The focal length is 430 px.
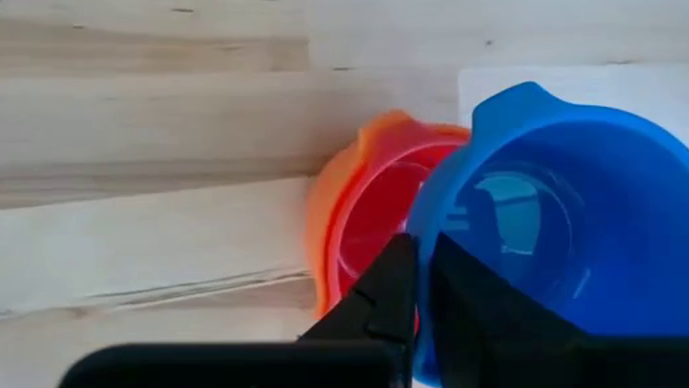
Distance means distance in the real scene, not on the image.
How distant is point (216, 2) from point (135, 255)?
0.331ft

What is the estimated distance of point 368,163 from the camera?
14.1cm

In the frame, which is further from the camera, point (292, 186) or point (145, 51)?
point (292, 186)

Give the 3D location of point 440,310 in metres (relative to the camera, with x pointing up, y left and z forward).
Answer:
(-0.022, -0.019, 0.083)

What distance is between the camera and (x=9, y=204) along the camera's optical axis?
15.8cm

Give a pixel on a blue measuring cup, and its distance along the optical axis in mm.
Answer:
(585, 230), 133 mm

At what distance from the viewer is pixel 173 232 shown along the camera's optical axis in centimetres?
17.4

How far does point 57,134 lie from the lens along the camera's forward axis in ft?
0.519

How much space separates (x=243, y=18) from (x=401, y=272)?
0.130 m

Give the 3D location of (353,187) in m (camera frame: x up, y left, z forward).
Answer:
(0.002, -0.003, 0.141)

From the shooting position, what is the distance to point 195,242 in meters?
0.176

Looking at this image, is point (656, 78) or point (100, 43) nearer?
point (100, 43)

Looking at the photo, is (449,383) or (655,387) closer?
(655,387)

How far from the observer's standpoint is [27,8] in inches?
5.90

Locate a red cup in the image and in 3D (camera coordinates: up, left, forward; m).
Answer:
(372, 223), at (-0.012, -0.012, 0.183)

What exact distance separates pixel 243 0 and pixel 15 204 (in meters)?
0.109

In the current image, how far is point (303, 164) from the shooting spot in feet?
0.601

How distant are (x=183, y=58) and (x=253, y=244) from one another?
0.078 m

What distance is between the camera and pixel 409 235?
0.102 meters
